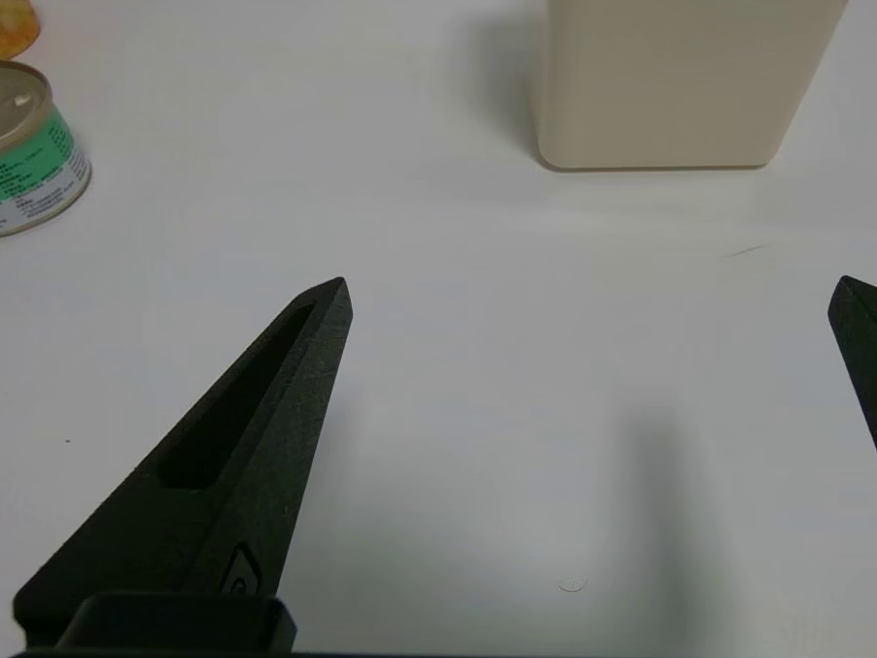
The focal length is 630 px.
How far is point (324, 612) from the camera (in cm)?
16.5
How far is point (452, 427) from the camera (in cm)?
19.9
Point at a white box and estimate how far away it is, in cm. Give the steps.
Location: (685, 69)
Endpoints: (538, 71), (815, 71)
Size in the image = 815 - 538 = 277 px
Actual size ~ 10.8 cm
Depth = focal length * actual size / size in the image = 630 * 10.8 / 277 = 24.6 cm
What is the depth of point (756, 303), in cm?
23.8
